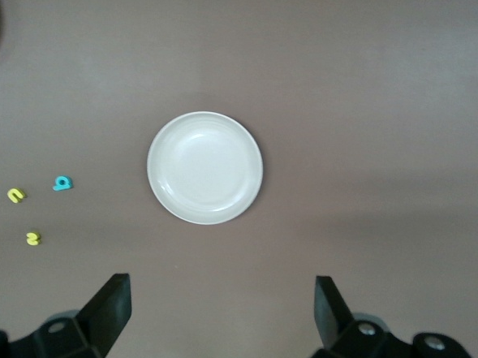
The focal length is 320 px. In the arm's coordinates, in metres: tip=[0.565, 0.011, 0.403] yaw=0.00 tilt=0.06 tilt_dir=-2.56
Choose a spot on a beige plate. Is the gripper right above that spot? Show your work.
Beige plate: pixel (204, 167)
Going straight down, the gripper lands at: (248, 169)
Gap right in the picture ~ -0.078 m
Gap up in the picture ~ 0.003 m
Picture right, in the arm's axes = (cos(yaw), sin(yaw)) = (cos(0.00), sin(0.00)) = (1.000, 0.000)
Picture up, in the arm's axes = (-sin(yaw), cos(yaw)) = (0.000, 1.000)
Move = gap right * picture right + gap up * picture up = -0.078 * (1.000, 0.000) + 0.003 * (0.000, 1.000) = (-0.078, 0.003) m
Goal = tip + move = (0.565, 0.011) + (-0.078, 0.003) = (0.487, 0.014) m
Distance to move = sqrt((-0.078)**2 + 0.003**2) = 0.078 m
Lined up (within 0.02 m)? 0.078 >= 0.02, so no
